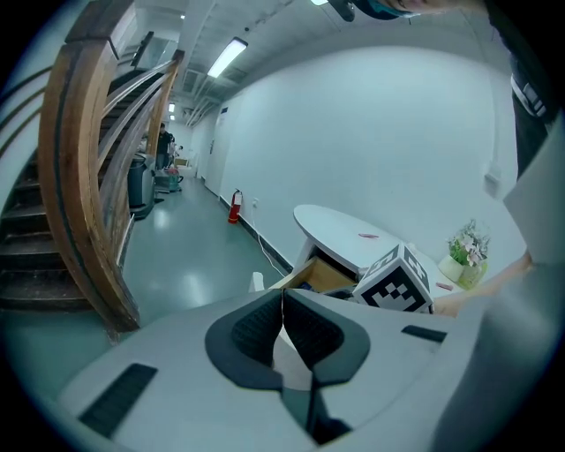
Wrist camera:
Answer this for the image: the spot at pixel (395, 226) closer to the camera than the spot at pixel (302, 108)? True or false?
True.
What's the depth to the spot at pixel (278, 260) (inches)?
55 inches.
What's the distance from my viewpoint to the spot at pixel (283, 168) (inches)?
50 inches.
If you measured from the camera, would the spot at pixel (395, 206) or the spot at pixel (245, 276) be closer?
The spot at pixel (395, 206).
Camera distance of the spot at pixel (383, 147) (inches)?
25 inches.
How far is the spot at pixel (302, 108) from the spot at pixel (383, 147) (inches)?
34 inches.
